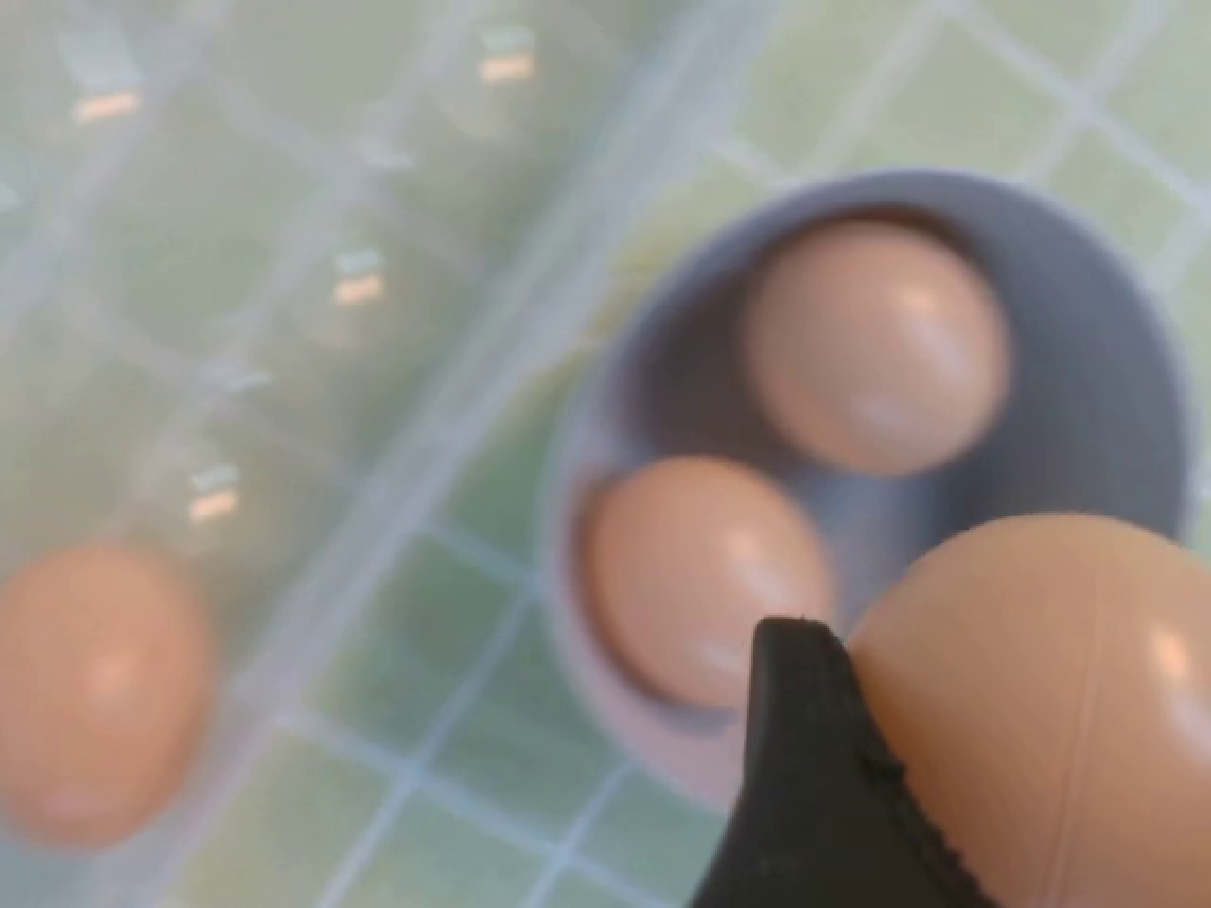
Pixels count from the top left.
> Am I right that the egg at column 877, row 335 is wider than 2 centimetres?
Yes
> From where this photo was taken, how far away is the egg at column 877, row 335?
Depth: 0.20 metres.
